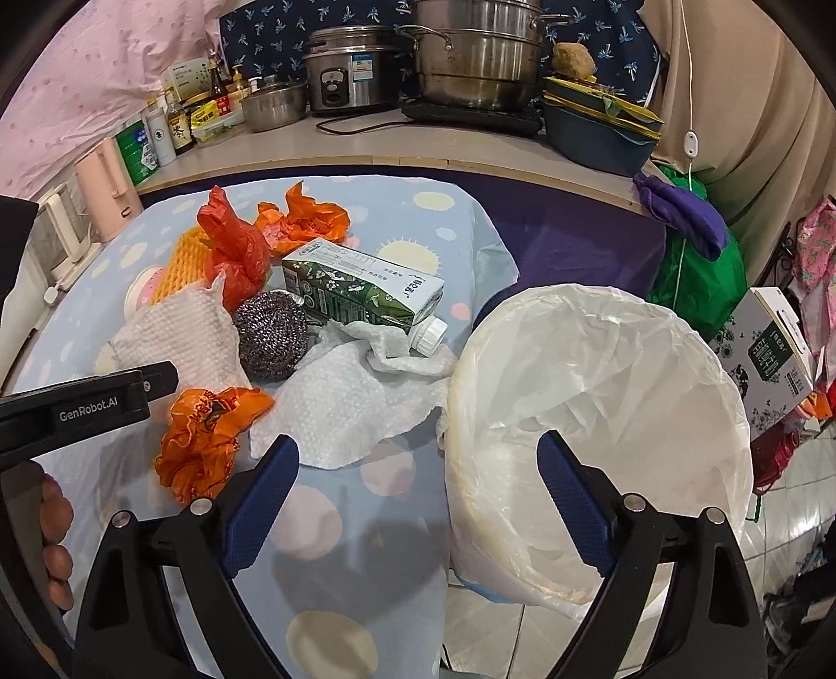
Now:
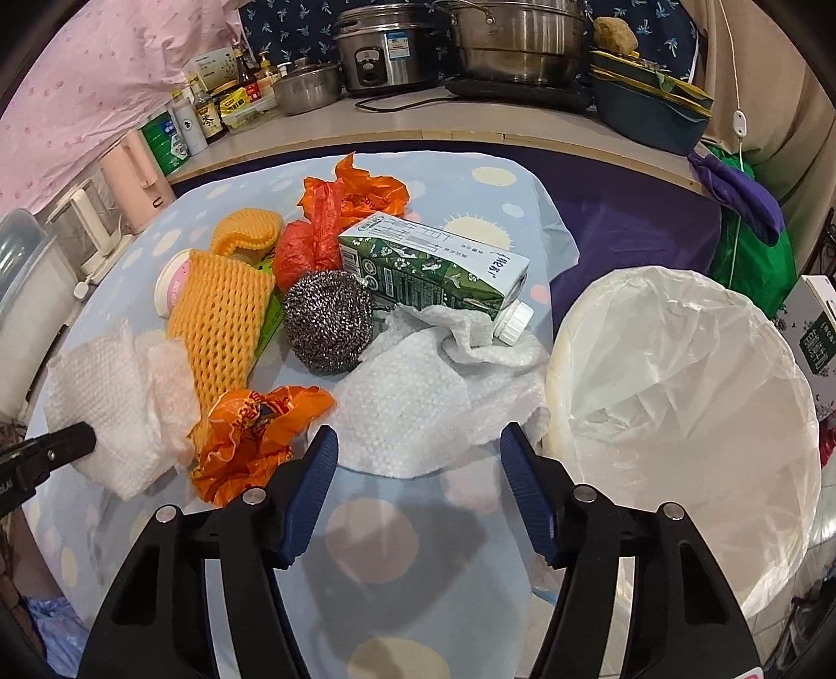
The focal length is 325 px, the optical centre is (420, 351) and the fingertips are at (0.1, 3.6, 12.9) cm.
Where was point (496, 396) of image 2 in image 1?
[405, 399]
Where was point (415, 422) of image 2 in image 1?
[340, 421]
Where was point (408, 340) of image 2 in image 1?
[334, 350]
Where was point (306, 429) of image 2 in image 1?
[250, 426]
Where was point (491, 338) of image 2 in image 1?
[408, 350]
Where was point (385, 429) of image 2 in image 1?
[315, 425]
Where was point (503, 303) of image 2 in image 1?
[415, 320]
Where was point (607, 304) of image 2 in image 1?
[519, 319]
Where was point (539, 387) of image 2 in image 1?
[441, 391]
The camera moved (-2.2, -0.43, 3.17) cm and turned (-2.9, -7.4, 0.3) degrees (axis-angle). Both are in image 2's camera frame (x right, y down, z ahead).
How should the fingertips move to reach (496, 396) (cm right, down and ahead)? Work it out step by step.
Same point in image 1: (405, 399)
Lens distortion: small
With the camera's turn undone = (405, 399) rotated by (2.9, 7.4, -0.3) degrees = (447, 382)
Disparity in x = 447 − 496 = -49 px
Pixels from centre = 447 − 420 = 27 px
Depth = (focal length × move right − pixels from centre × move ahead) ÷ disparity = (325 × (-2.2) − 27 × 3.17) ÷ (-49) = (-715 − 85.59) ÷ (-49) = -800.59 ÷ (-49) = 16.3 cm
Right of the camera = (x − centre x) × depth ÷ focal length = (496 − 420) × 16.3 ÷ 325 = 3.8 cm
Down from the camera = (y − centre y) × depth ÷ focal length = (396 − 351) × 16.3 ÷ 325 = 2.3 cm
From the fingertips = (right, down, depth) − fingertips = (3.8, 2.3, 16.3) − (0.1, 3.6, 12.9) = (3.7, -1.3, 3.4) cm
Is that point where the fingertips would close? no
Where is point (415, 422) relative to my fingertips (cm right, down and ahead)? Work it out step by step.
Same point in image 1: (340, 421)
Lens distortion: too large to triangulate
Depth by eye ≈ 17.8 cm
Right of the camera = (x − centre x) × depth ÷ focal length = (415 − 420) × 17.8 ÷ 325 = -0.3 cm
Down from the camera = (y − centre y) × depth ÷ focal length = (422 − 351) × 17.8 ÷ 325 = 3.9 cm
From the fingertips = (right, down, depth) − fingertips = (-0.3, 3.9, 17.8) − (0.1, 3.6, 12.9) = (-0.4, 0.3, 4.9) cm
Is that point where the fingertips would close? no
